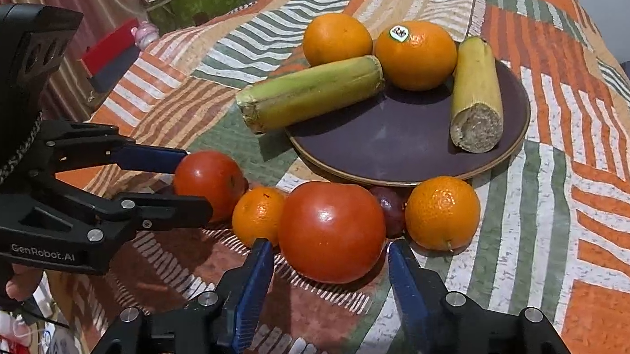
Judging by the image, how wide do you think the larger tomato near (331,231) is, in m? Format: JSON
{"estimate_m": 0.046}
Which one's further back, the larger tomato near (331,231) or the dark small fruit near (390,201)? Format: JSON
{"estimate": "dark small fruit"}
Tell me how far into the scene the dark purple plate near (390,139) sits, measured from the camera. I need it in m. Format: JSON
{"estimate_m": 0.184}
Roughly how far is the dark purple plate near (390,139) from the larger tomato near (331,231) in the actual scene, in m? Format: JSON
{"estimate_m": 0.098}
